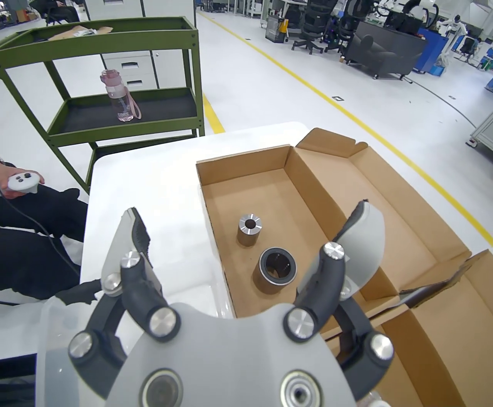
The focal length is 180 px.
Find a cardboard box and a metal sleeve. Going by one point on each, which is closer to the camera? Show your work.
Cardboard box: at (247, 165), depth ~ 40.5 cm
Metal sleeve: at (250, 230), depth ~ 29.3 cm
Compare the depths: 29.3 < 40.5
Answer: metal sleeve
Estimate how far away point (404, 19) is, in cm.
211.2
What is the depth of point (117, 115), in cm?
90.3
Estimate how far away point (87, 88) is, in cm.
193.6
